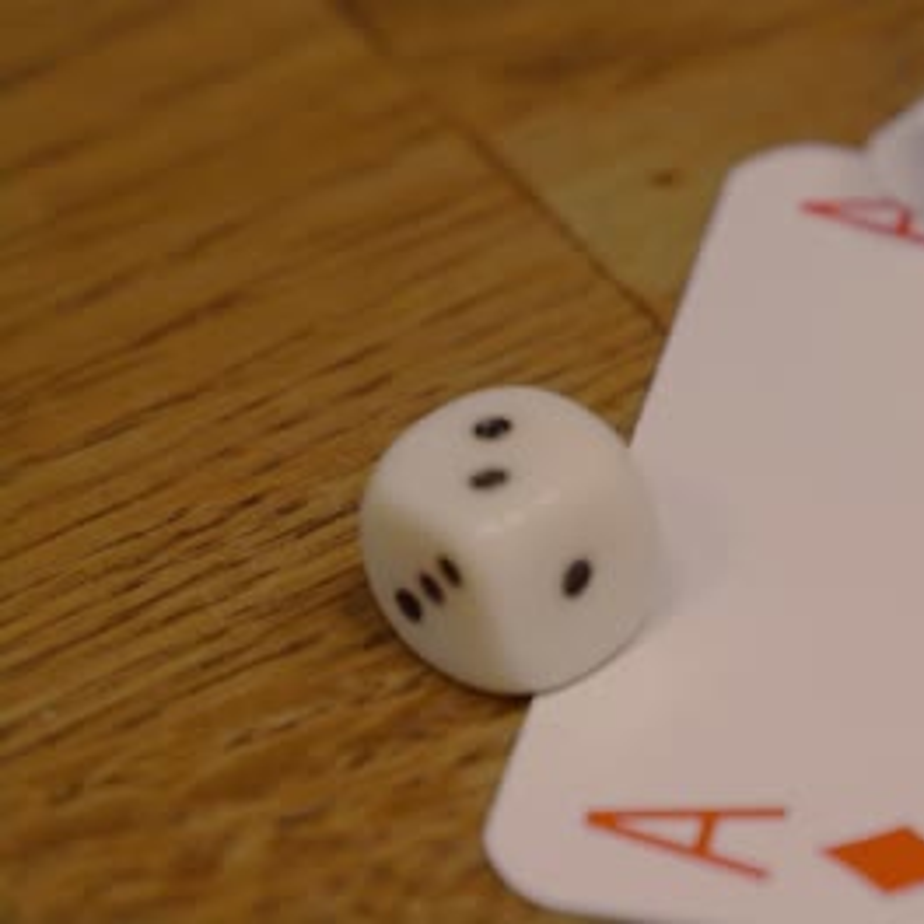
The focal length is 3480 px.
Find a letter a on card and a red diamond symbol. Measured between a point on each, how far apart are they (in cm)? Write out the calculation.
Letter a on card: at (684, 848), depth ≈ 23.5 cm
Red diamond symbol: at (897, 859), depth ≈ 23.4 cm
Offset in the image plane ≈ 1.4 cm
Depth offset = 23.5 - 23.4 = 0.1 cm
Straight-line distance = √(offset in the image plane² + depth offset²) = √(1.4² + 0.1²) = 1.4 cm
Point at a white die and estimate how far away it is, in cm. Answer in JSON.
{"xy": [509, 540], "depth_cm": 23.8}
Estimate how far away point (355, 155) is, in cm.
28.9
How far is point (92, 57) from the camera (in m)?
0.30
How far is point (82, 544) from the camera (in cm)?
25.6
